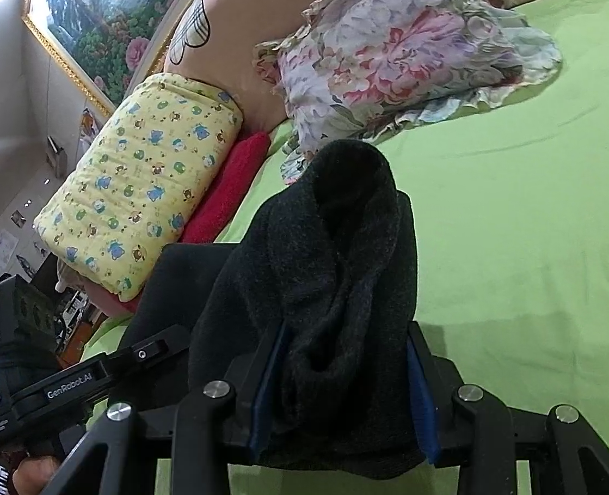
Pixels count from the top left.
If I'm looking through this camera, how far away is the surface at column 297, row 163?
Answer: 558 millimeters.
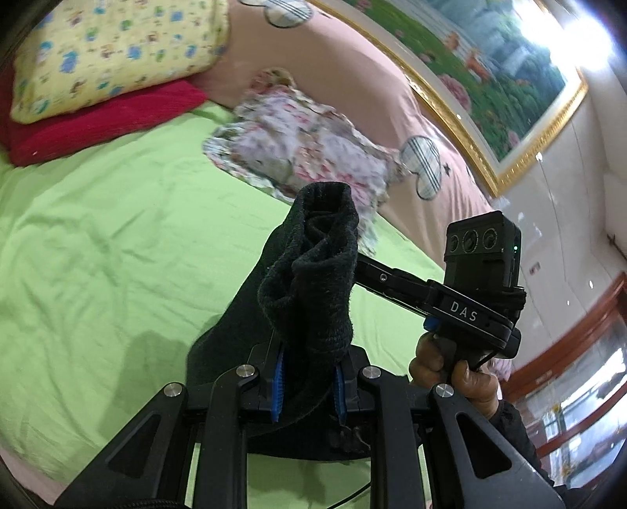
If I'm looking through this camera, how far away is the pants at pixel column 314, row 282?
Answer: 76 millimeters.
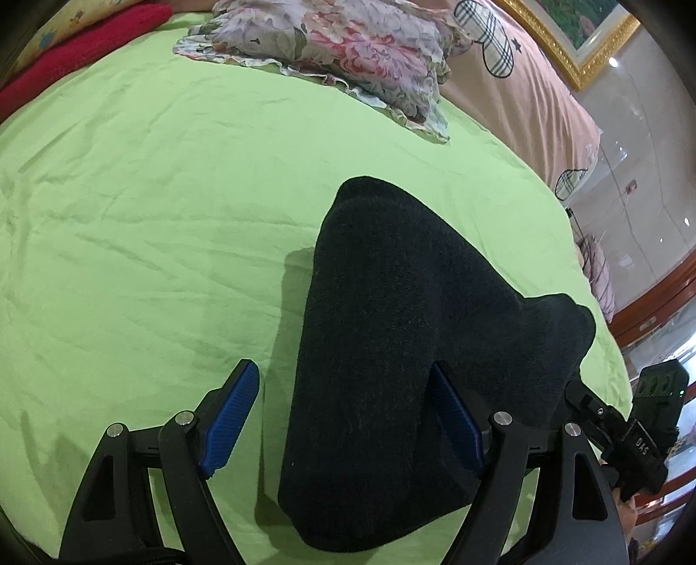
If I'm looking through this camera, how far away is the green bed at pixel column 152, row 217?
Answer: 125 millimeters.
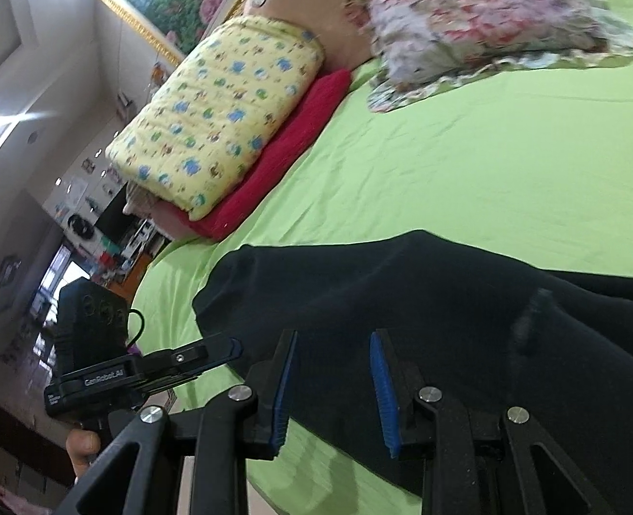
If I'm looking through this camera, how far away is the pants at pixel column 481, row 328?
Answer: 135 millimeters.
